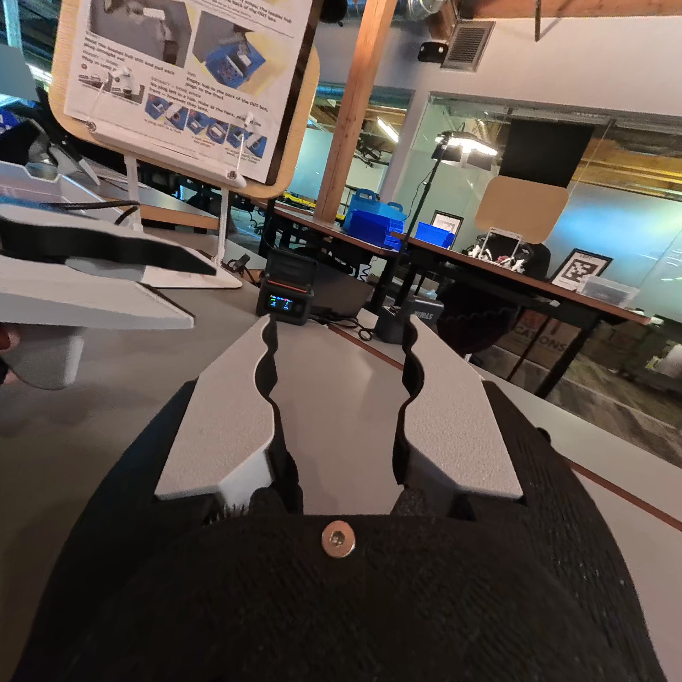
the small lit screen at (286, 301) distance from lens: 40.8 cm
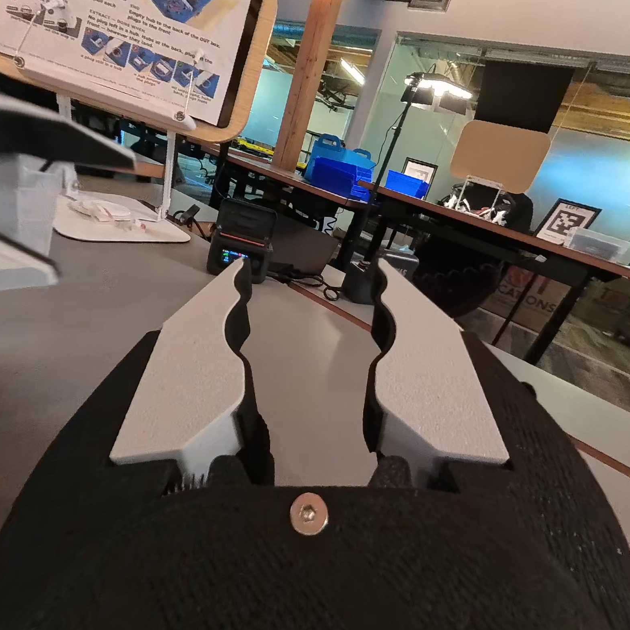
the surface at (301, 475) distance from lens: 19.8 cm
